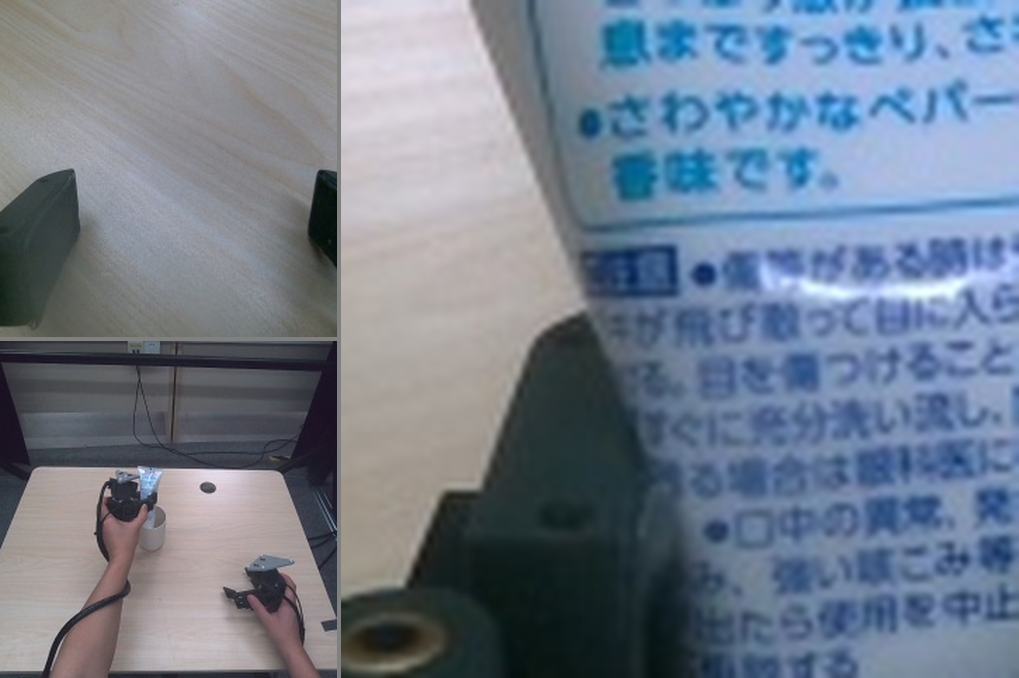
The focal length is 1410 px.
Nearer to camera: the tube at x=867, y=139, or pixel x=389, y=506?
the tube at x=867, y=139

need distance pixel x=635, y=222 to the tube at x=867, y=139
approximately 1.4 cm

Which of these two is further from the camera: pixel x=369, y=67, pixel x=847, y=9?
pixel x=369, y=67

